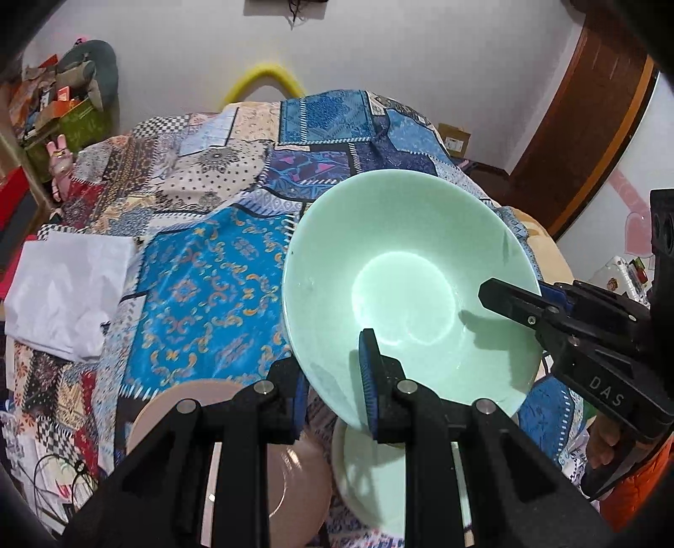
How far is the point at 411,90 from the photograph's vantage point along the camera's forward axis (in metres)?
1.287

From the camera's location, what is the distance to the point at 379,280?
15.9 centimetres

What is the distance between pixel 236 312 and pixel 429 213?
0.211 metres

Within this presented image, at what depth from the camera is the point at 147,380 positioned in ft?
0.616

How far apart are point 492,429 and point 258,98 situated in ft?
5.173

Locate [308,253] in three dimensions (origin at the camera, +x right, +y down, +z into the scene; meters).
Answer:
(-0.013, -0.008, 0.118)

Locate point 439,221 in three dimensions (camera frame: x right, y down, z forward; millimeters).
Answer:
(67, -33, 159)

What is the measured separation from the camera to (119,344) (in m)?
0.246

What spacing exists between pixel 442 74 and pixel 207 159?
5.165 feet

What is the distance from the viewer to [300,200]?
1.275 ft

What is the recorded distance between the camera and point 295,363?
0.303 ft

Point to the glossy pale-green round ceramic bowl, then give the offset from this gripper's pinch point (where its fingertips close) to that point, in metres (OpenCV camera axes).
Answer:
(404, 290), offset (0.042, -0.023, 0.030)

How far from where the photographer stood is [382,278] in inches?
6.27

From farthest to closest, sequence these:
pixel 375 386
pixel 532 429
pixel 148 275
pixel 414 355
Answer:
1. pixel 148 275
2. pixel 532 429
3. pixel 414 355
4. pixel 375 386

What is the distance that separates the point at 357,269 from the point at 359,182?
0.051 meters

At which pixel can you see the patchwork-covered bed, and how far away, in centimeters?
[202, 269], 27.6 centimeters

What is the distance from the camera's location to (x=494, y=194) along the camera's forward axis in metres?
1.772

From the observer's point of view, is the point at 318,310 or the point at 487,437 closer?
the point at 487,437

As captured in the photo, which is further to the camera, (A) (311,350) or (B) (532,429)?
(B) (532,429)
